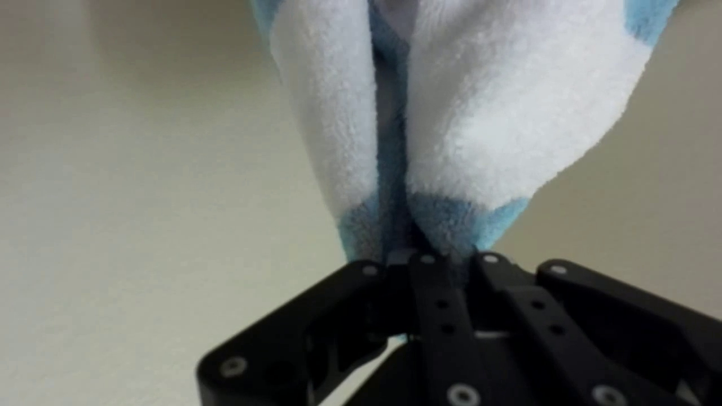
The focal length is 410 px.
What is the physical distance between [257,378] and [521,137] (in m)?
0.105

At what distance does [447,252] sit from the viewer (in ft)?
0.453

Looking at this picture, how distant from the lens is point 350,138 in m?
0.134

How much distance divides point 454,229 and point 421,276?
1.01 inches

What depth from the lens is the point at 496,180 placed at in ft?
0.441

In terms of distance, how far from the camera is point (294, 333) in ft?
0.311

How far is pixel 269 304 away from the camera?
330mm

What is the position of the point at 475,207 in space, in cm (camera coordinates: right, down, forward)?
(3.7, 0.1, 13.5)

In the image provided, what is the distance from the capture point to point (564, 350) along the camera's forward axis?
81 mm

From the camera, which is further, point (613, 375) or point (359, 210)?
point (359, 210)

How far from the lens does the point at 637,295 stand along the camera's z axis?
10.9 centimetres

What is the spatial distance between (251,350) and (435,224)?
73 mm

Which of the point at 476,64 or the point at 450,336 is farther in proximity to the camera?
the point at 476,64

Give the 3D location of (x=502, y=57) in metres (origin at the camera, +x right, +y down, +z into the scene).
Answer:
(0.042, -0.044, 0.124)

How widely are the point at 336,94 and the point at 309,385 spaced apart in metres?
0.085

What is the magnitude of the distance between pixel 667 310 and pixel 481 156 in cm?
6.3

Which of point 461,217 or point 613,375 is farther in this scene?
point 461,217

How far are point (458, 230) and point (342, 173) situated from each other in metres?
0.043

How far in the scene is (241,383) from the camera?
0.268ft

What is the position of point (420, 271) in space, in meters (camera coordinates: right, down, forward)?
(0.017, 0.020, 0.122)

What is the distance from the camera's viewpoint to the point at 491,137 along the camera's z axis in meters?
0.132
